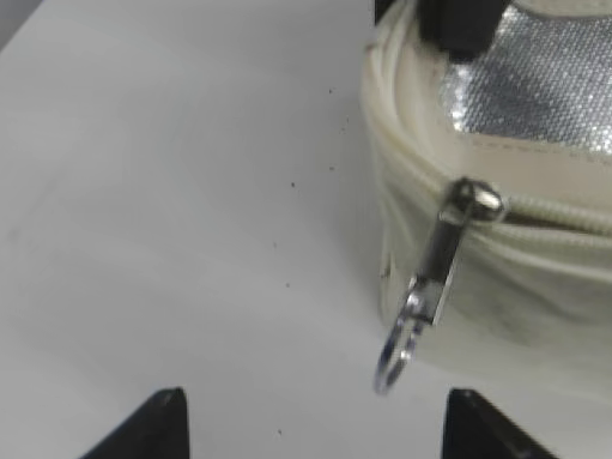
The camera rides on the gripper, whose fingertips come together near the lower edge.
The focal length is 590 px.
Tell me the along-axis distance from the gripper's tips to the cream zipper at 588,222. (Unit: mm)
approx. 12 mm
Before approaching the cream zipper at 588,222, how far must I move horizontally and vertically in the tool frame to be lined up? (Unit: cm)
right by 5.3 cm; up by 4.3 cm
